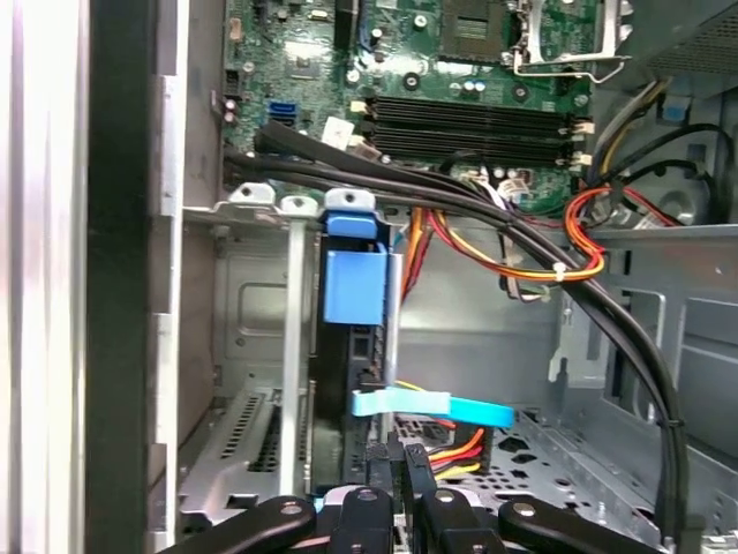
Which is further off, the spot at pixel (x=379, y=270) or the spot at pixel (x=618, y=77)? Reply in plain English.
Answer:
The spot at pixel (x=618, y=77), I'd say.
As seen in the photo, which lies farther from the camera: the spot at pixel (x=552, y=427) or the spot at pixel (x=195, y=456)? Reply in plain English.
Answer:
The spot at pixel (x=552, y=427) is deeper.
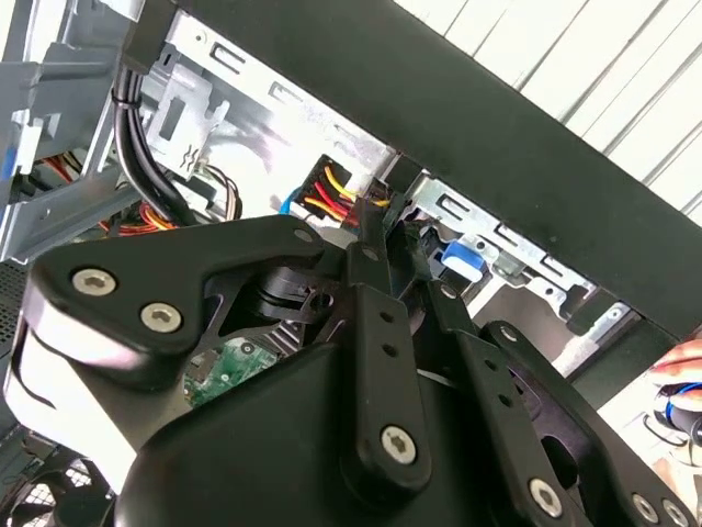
Which is further off, the spot at pixel (x=251, y=251) or the spot at pixel (x=463, y=456)? Reply in plain English.
Answer:
The spot at pixel (x=251, y=251), I'd say.
As seen in the photo, which lies farther from the camera: the spot at pixel (x=319, y=401) or the spot at pixel (x=439, y=188)? Reply in plain English.
Answer:
The spot at pixel (x=439, y=188) is deeper.
